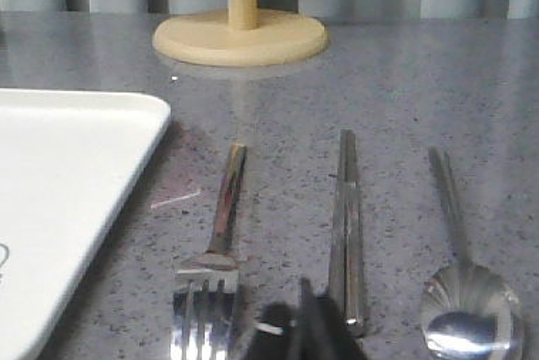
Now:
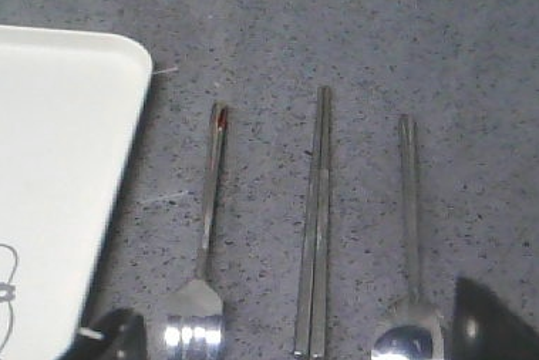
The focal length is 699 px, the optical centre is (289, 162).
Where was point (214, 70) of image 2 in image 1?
[232, 124]
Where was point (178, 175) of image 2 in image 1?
[193, 193]
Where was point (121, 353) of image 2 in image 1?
on the gripper
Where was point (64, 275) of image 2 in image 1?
[59, 265]
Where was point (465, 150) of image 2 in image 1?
[504, 171]
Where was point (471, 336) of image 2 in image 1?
on the gripper
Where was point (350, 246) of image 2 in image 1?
[386, 242]
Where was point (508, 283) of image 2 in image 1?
out of view
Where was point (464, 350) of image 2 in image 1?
on the gripper
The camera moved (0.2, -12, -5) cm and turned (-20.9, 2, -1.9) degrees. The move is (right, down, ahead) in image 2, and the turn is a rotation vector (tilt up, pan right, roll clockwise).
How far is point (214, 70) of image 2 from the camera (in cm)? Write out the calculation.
Match in image 1: (232, 124)
Lens distortion: small
Corrected for the turn = (232, 124) rotated by (20.9, -2, 1.9) degrees = (207, -153)
Parallax in y = -153 - 70 = -223 px
Pixels from centre = -153 - 162 = -315 px
Depth = (focal length × move down - pixels from centre × move ahead) / parallax = (699 × (-12) - (-315) × (-5)) / (-223) = (-8388 - 1575) / (-223) = -9963 / (-223) = 44.7 cm
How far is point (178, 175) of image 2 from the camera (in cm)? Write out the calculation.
Match in image 1: (193, 193)
Lens distortion: small
Corrected for the turn = (193, 193) rotated by (20.9, -2, 1.9) degrees = (165, -74)
Parallax in y = -74 - 175 = -249 px
Pixels from centre = -74 - 162 = -236 px
Depth = (focal length × move down - pixels from centre × move ahead) / parallax = (699 × (-12) - (-236) × (-5)) / (-249) = (-8388 - 1180) / (-249) = -9568 / (-249) = 38.4 cm
